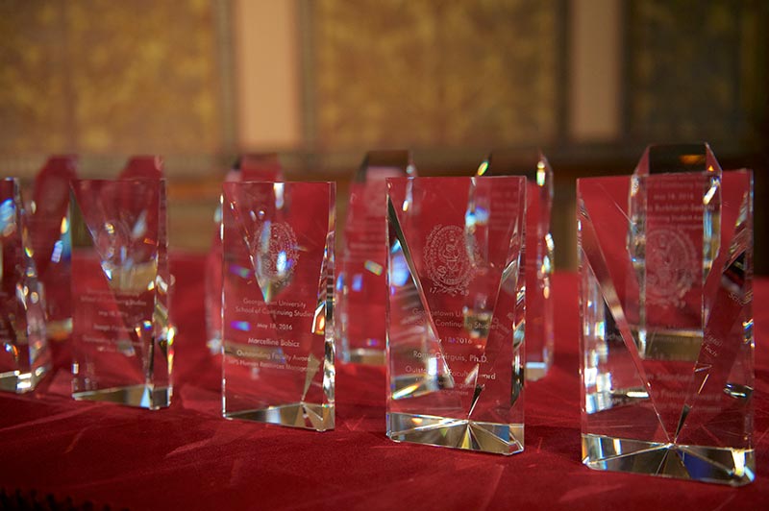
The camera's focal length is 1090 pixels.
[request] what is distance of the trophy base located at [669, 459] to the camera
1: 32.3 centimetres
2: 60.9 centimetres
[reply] 2
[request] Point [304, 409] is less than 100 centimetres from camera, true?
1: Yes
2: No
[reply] 1
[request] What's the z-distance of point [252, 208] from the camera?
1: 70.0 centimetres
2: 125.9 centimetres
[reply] 1
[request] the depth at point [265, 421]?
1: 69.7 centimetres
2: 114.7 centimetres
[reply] 1
